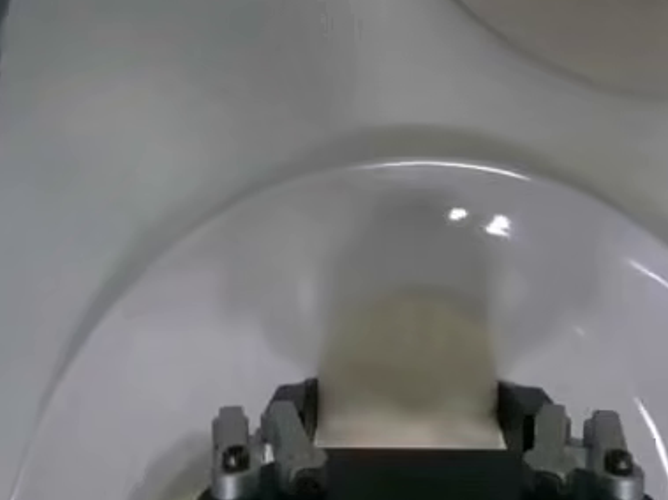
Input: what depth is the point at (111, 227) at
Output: Looks like 26 centimetres.
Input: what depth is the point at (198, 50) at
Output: Looks like 28 centimetres.
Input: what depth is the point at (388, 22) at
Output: Looks like 28 centimetres.
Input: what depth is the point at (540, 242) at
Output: Looks like 24 centimetres.
